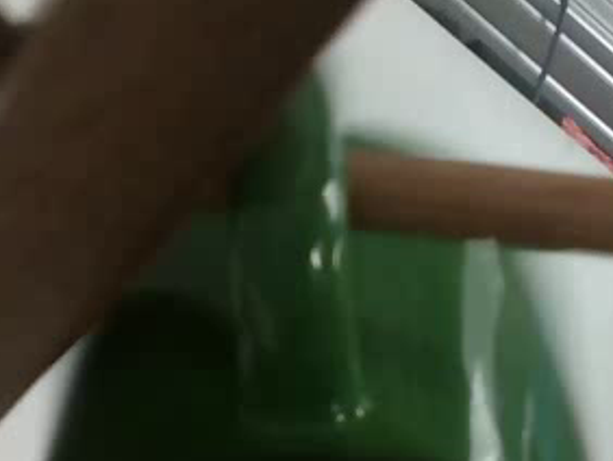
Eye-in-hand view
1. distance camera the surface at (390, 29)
About 67.5cm
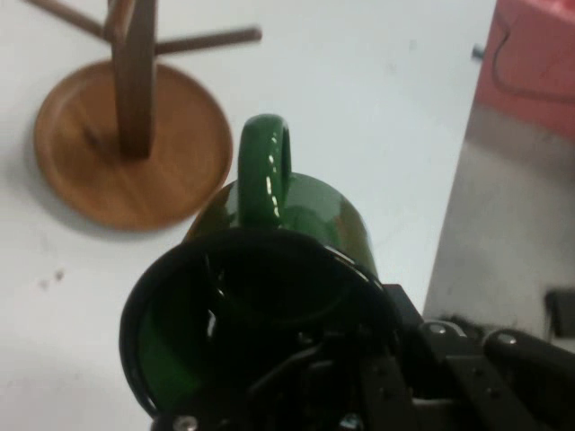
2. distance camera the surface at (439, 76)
About 56.5cm
